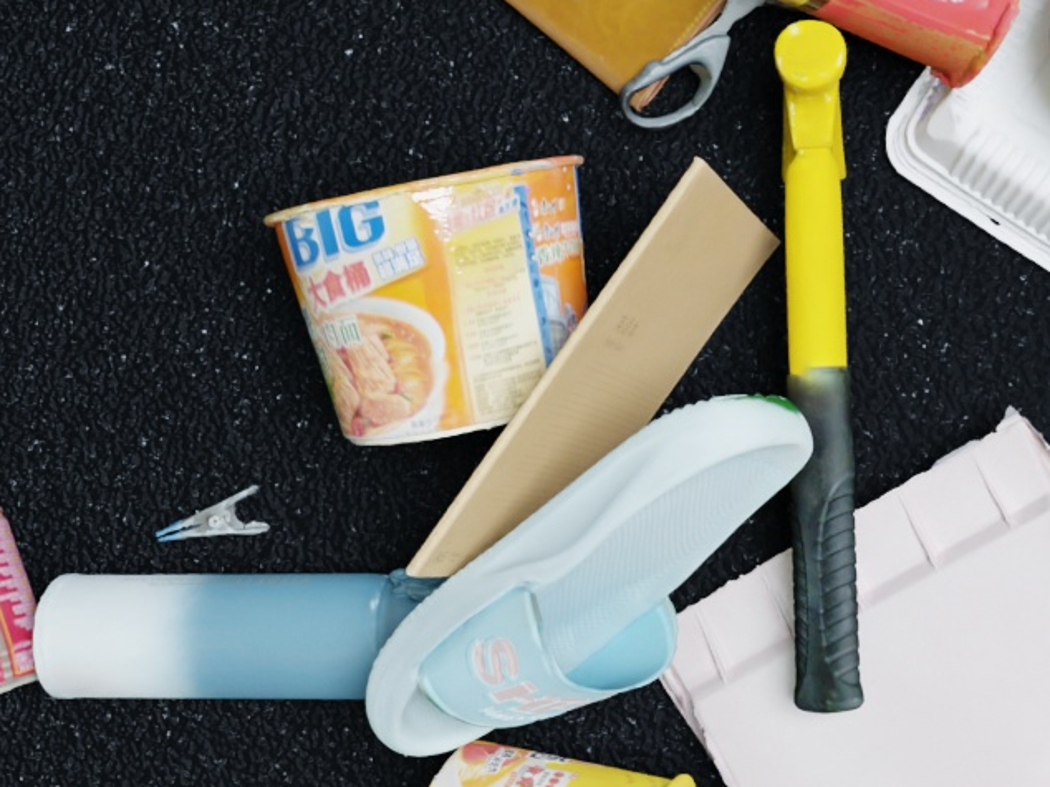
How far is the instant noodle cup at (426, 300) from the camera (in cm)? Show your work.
Opposite edges: (264, 221), (581, 158)
True size parallel to the image plane ≈ 15.1 cm
Apparent size = √((581 - 264)² + (221 - 158)²) = 323 px
Focal length ≈ 1520 px
Distance from the camera = focal length × true size / apparent size = 1520 × 15.1 / 323 = 71.1 cm
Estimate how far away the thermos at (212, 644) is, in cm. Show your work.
Opposite edges: (33, 626), (398, 626)
True size parallel to the image plane ≈ 18.4 cm
Apparent size = 398 - 33 = 365 px
Distance from the camera = focal length × true size / apparent size = 1520 × 18.4 / 365 = 76.6 cm
